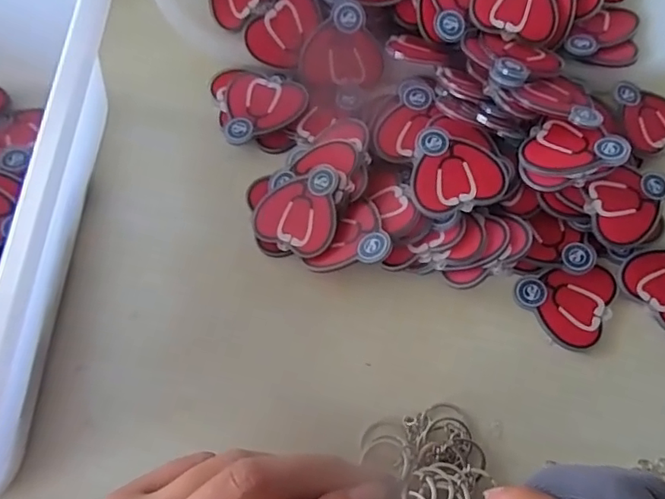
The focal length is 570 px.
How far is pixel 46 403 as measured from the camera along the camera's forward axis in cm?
30.9

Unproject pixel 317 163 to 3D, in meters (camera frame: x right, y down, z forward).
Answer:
(-0.007, -0.048, 0.334)

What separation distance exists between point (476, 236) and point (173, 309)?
175 millimetres

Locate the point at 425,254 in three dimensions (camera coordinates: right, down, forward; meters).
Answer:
(0.052, 0.003, 0.309)

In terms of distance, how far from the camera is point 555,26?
34.3cm

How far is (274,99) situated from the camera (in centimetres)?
36.9

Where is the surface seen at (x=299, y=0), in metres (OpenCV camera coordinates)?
(-0.018, -0.153, 0.372)

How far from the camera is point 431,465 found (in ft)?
0.87

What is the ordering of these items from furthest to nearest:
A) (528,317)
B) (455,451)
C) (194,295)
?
(194,295) → (528,317) → (455,451)

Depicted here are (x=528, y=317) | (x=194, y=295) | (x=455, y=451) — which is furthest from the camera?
(x=194, y=295)

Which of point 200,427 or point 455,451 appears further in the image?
point 200,427

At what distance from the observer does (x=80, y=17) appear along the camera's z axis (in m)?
0.31

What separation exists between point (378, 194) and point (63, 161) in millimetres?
157

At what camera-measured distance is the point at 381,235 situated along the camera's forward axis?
0.31 meters

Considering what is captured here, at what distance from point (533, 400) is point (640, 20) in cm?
24.5

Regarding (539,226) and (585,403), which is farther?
(539,226)

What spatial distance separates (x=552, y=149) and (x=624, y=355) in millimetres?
119

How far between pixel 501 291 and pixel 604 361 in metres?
0.07

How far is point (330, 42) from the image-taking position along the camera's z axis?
363 millimetres

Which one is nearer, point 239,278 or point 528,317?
point 528,317

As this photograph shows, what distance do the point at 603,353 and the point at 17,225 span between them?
0.938 ft

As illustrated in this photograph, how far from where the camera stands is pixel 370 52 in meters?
0.37

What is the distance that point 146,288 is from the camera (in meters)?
0.33
